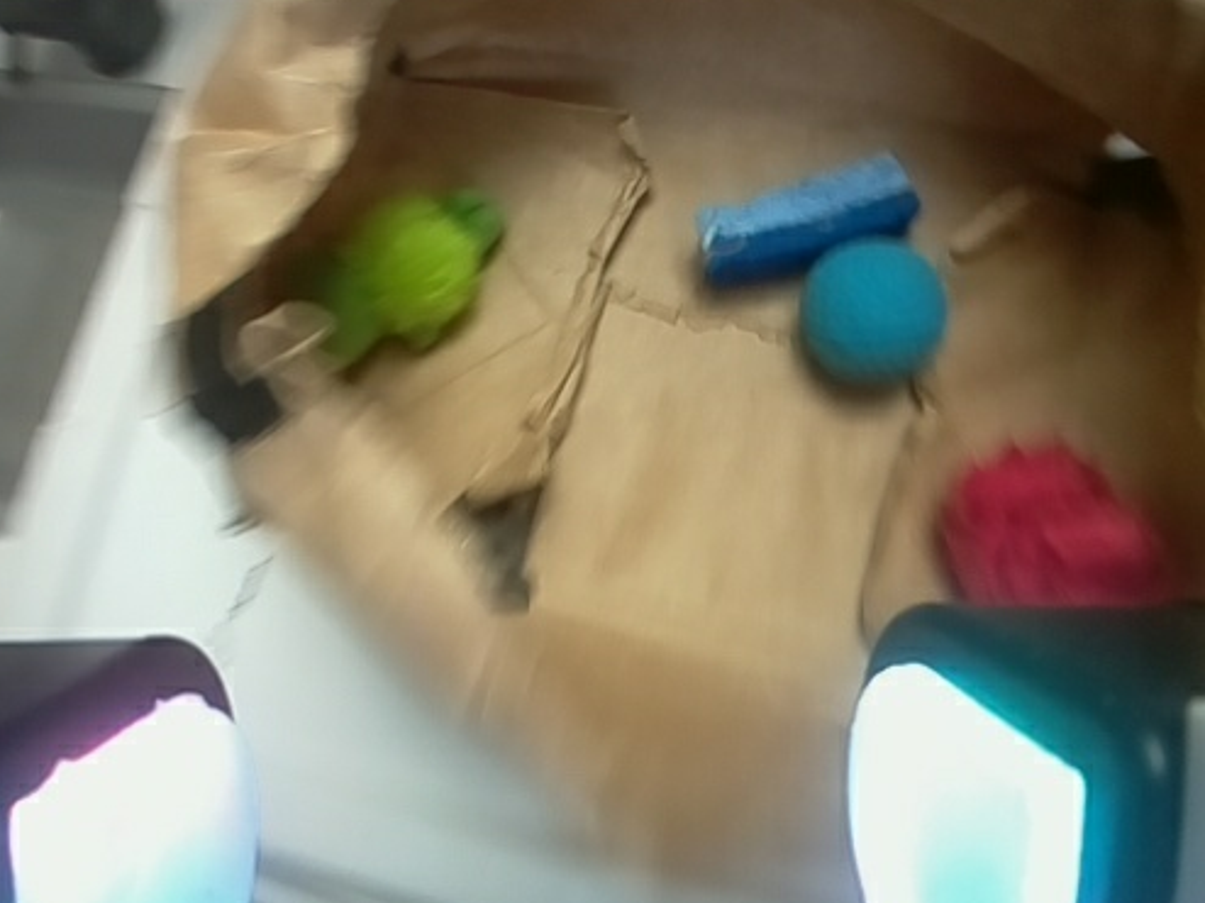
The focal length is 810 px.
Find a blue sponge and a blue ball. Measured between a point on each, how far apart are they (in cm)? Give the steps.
Blue sponge: at (772, 235), depth ≈ 23.8 cm
Blue ball: at (874, 301), depth ≈ 22.1 cm
Difference across the image ≈ 3.2 cm
Depth difference = 23.8 − 22.1 = 1.7 cm
Total distance = √(difference across the image² + depth difference²) = √(3.2² + 1.7²) = 3.6 cm
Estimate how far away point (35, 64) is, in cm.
32.8
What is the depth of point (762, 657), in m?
0.236
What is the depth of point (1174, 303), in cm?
22.4
